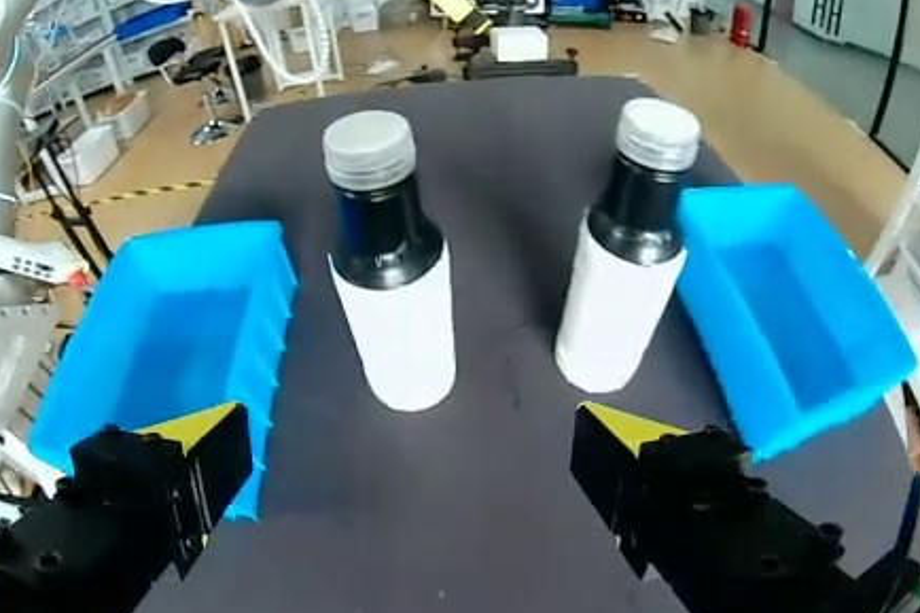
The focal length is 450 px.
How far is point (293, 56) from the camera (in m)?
2.829
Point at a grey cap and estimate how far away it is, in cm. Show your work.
Pixel: (367, 145)
Opposite edges: (326, 161), (412, 139)
Apparent span = √((412 − 326)² + (161 − 139)²) = 89 px
True span ≈ 3.7 cm
Depth = focal length × true span ÷ apparent span = 450 × 3.7 ÷ 89 = 18.7 cm
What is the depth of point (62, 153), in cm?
203.0
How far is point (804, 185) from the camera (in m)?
1.648
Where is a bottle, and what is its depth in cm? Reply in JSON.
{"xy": [628, 261], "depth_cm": 21.3}
